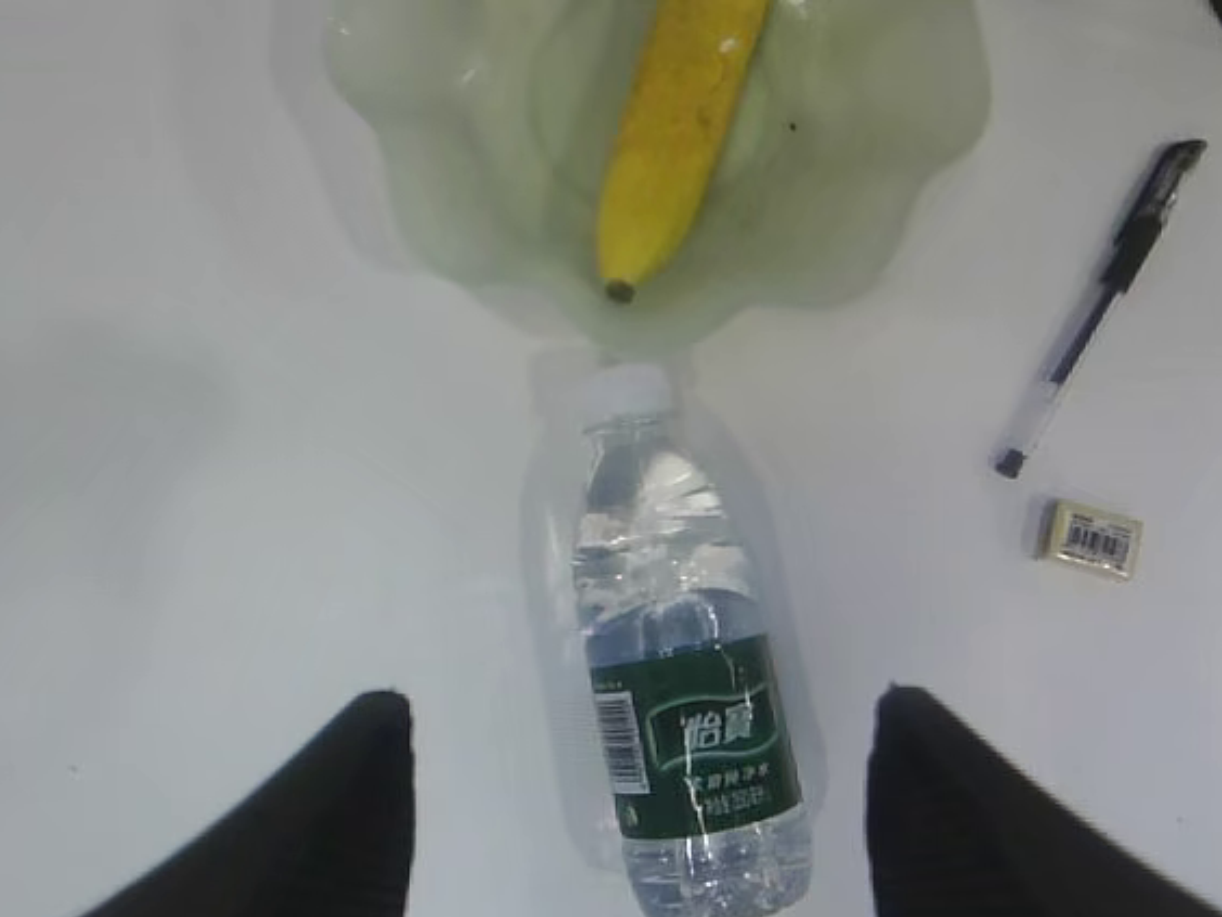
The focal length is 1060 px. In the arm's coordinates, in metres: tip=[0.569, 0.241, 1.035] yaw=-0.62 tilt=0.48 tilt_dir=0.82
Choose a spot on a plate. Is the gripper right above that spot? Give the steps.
Plate: at (488, 98)
Going straight down, the gripper lands at: (585, 656)
Error right in the image ≈ -0.038 m
Error up in the image ≈ 0.201 m
Image right, in the arm's axes = (cos(yaw), sin(yaw)) = (cos(-0.62), sin(-0.62)) = (0.814, -0.581)
Image up, in the arm's axes = (-sin(yaw), cos(yaw)) = (0.581, 0.814)
Move = error right · image right + error up · image up = -0.038 · (0.814, -0.581) + 0.201 · (0.581, 0.814) = (0.086, 0.186) m
New position = tip + move = (0.569, 0.241) + (0.086, 0.186) = (0.655, 0.427) m
Length of the move = √(0.086² + 0.186²) = 0.205 m
Lined up (within 0.02 m)? 0.205 ≥ 0.02, so no
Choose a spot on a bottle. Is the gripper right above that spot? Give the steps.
Bottle: at (687, 694)
Going straight down, the gripper lands at: (585, 656)
Error right in the image ≈ 0.031 m
Error up in the image ≈ -0.010 m
Image right, in the arm's axes = (cos(yaw), sin(yaw)) = (cos(-0.62), sin(-0.62)) = (0.814, -0.581)
Image up, in the arm's axes = (-sin(yaw), cos(yaw)) = (0.581, 0.814)
Move = error right · image right + error up · image up = 0.031 · (0.814, -0.581) + (-0.010) · (0.581, 0.814) = (0.019, -0.026) m
New position = tip + move = (0.569, 0.241) + (0.019, -0.026) = (0.588, 0.215) m
Length of the move = √(0.019² + (-0.026)²) = 0.032 m
Lined up (within 0.02 m)? 0.032 ≥ 0.02, so no
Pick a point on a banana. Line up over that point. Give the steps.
Banana: at (687, 87)
Going straight down, the gripper lands at: (585, 656)
Error right in the image ≈ 0.032 m
Error up in the image ≈ 0.193 m
Image right, in the arm's axes = (cos(yaw), sin(yaw)) = (cos(-0.62), sin(-0.62)) = (0.814, -0.581)
Image up, in the arm's axes = (-sin(yaw), cos(yaw)) = (0.581, 0.814)
Move = error right · image right + error up · image up = 0.032 · (0.814, -0.581) + 0.193 · (0.581, 0.814) = (0.138, 0.139) m
New position = tip + move = (0.569, 0.241) + (0.138, 0.139) = (0.707, 0.380) m
Length of the move = √(0.138² + 0.139²) = 0.196 m
Lined up before the move (within 0.02 m)? 0.196 ≥ 0.02, so no
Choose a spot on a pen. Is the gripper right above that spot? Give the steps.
Pen: at (1149, 215)
Going straight down, the gripper lands at: (585, 656)
Error right in the image ≈ 0.209 m
Error up in the image ≈ 0.164 m
Image right, in the arm's axes = (cos(yaw), sin(yaw)) = (cos(-0.62), sin(-0.62)) = (0.814, -0.581)
Image up, in the arm's axes = (-sin(yaw), cos(yaw)) = (0.581, 0.814)
Move = error right · image right + error up · image up = 0.209 · (0.814, -0.581) + 0.164 · (0.581, 0.814) = (0.265, 0.012) m
New position = tip + move = (0.569, 0.241) + (0.265, 0.012) = (0.834, 0.253) m
Length of the move = √(0.265² + 0.012²) = 0.265 m
Lined up (within 0.02 m)? 0.265 ≥ 0.02, so no
